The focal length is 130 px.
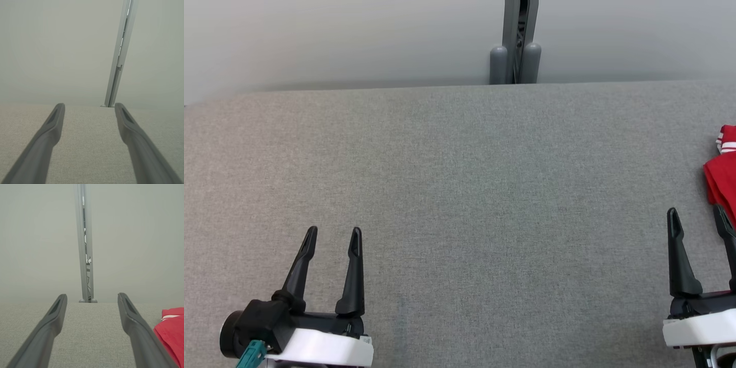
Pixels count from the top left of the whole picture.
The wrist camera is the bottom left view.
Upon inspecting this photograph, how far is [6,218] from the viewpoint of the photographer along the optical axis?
633mm

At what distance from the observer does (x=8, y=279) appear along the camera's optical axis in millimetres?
759

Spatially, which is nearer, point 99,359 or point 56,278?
point 99,359

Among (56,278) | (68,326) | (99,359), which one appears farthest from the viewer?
(56,278)

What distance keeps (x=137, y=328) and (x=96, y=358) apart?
0.220 meters

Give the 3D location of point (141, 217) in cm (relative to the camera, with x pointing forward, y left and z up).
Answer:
(59.1, -23.4, 27.5)

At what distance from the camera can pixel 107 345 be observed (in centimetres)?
27.8

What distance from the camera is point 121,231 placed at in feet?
2.043

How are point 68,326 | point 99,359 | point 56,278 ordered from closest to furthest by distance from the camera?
point 99,359
point 68,326
point 56,278

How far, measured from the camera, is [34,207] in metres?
0.609

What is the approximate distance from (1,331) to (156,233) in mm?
714

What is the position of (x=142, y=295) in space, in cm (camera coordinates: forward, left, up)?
(72.0, -28.9, -11.2)

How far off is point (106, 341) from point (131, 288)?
0.473 metres

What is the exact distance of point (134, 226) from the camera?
1.997 feet

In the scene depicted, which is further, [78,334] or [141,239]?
[141,239]

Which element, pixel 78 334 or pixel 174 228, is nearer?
pixel 78 334

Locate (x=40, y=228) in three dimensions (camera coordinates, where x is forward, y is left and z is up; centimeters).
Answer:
(64.8, 26.9, 24.4)

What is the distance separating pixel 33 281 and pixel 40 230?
0.300m

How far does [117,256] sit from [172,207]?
32.8 cm

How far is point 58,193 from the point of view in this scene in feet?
1.891

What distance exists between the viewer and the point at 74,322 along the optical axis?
359 mm

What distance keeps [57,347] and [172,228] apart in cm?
67.3

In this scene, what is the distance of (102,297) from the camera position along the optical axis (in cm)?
75.7
